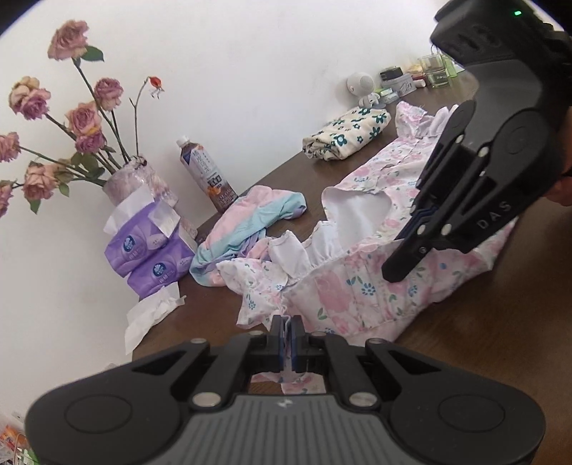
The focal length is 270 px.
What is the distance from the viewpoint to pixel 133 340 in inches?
15.18

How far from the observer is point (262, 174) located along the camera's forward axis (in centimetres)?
69.6

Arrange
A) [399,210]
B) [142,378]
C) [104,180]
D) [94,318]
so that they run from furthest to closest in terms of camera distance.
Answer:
[94,318] > [104,180] > [399,210] > [142,378]

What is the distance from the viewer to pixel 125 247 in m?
0.403

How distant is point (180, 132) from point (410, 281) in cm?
62.7

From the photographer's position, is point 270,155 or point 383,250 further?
point 270,155

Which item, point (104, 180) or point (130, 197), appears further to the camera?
point (104, 180)

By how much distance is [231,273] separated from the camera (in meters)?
0.288

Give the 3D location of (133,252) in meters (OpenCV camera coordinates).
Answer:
(-0.265, -0.011, 0.407)

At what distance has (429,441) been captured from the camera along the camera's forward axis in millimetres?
39

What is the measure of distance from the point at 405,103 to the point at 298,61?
37.2cm

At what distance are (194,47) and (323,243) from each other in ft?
2.072

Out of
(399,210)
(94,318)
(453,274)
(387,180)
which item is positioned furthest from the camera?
(94,318)

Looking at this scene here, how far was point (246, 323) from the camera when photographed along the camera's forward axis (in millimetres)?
257

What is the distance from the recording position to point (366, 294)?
18.3cm

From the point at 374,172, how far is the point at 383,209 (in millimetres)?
99

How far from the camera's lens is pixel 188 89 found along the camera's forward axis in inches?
21.23

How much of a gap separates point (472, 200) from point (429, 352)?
0.107 meters

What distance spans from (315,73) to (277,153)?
11.12 inches

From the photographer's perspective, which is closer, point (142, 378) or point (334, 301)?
point (142, 378)

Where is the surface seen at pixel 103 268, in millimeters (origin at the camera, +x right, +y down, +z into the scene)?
(-504, 27, 608)

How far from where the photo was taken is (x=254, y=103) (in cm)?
61.6

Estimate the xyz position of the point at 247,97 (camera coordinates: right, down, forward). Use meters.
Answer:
(-0.101, -0.425, 0.604)
